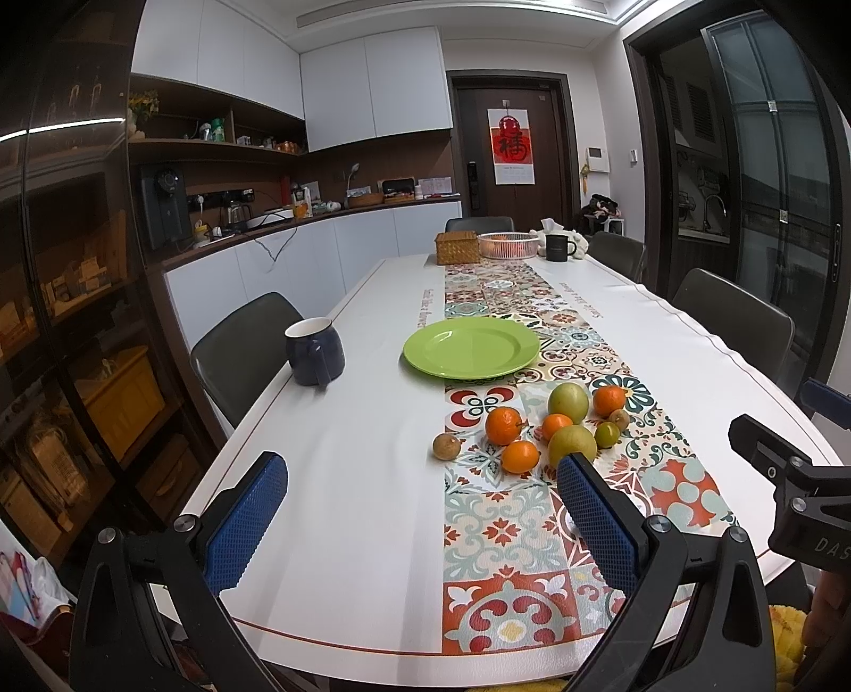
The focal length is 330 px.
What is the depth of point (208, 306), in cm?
93.6
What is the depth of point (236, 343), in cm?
53.7
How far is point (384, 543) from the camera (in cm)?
24.8
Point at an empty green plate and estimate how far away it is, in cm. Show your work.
Position in the image: (471, 347)
Edges: (402, 348), (540, 348)
Size in pixels = 540 − 402 = 138 px
Physical size ≈ 21.7 cm
Depth = focal length × physical size / size in pixels = 330 × 21.7 / 138 = 51.9 cm
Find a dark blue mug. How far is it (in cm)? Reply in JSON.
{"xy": [315, 351], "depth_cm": 44.5}
